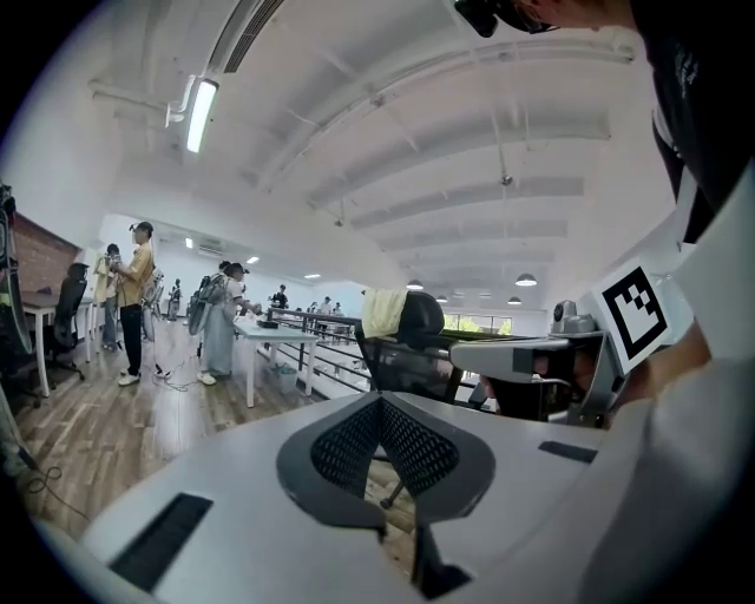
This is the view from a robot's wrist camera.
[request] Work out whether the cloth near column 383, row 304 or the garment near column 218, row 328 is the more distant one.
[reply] the garment
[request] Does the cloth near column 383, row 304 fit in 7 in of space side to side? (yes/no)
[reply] yes
